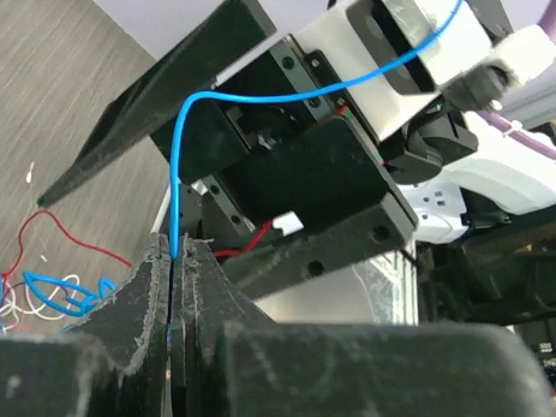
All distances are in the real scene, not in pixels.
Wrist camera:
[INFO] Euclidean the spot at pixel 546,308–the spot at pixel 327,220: 249.7 cm.
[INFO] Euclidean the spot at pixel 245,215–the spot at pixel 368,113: 7.6 cm.
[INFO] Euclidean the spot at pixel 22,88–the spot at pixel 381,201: 45.0 cm.
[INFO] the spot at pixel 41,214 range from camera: 48.7 cm.
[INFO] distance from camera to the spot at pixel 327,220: 23.5 cm.
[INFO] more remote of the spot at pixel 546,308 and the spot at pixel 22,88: The spot at pixel 546,308.
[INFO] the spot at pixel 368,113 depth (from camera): 22.6 cm.
